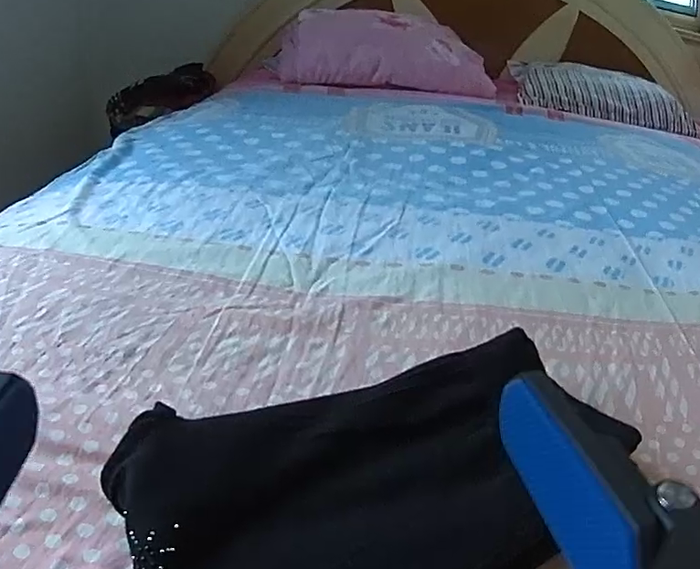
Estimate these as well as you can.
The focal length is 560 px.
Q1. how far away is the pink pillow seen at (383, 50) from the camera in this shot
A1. 1.408 m.

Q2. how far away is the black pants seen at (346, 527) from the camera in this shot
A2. 0.263 m.

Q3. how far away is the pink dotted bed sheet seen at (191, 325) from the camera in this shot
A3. 0.452 m.

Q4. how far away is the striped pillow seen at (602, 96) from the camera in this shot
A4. 1.494 m.

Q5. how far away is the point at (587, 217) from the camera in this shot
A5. 0.749 m.

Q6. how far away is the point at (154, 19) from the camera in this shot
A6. 1.815 m.

